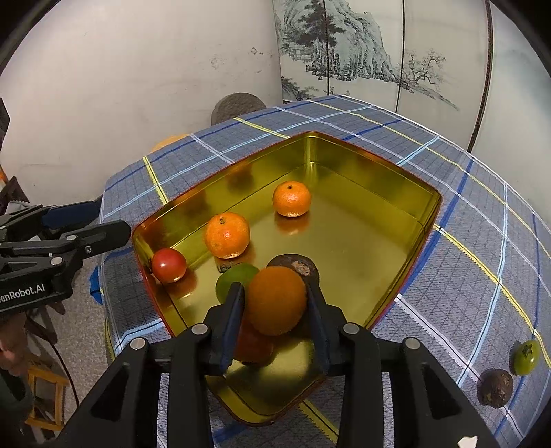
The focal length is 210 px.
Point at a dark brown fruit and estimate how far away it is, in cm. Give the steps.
Location: (295, 262)
Edge pixels: (275, 256), (319, 275)
Apparent size = sqrt((319 - 275)^2 + (275 - 256)^2) = 48 px
Physical size: about 3.5 cm
Distance from the camera = focal length * physical size / apparent size = 210 * 3.5 / 48 = 15.3 cm
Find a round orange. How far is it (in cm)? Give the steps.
Location: (226, 231)
Edge pixels: (227, 212), (227, 258)
Apparent size = 258 - 212 = 46 px
Physical size: about 3.9 cm
Distance from the camera = focal length * physical size / apparent size = 210 * 3.9 / 46 = 17.8 cm
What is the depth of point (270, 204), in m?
0.226
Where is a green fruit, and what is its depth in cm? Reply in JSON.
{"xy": [241, 273], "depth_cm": 13.9}
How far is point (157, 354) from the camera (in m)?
0.064
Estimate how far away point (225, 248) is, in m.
0.167
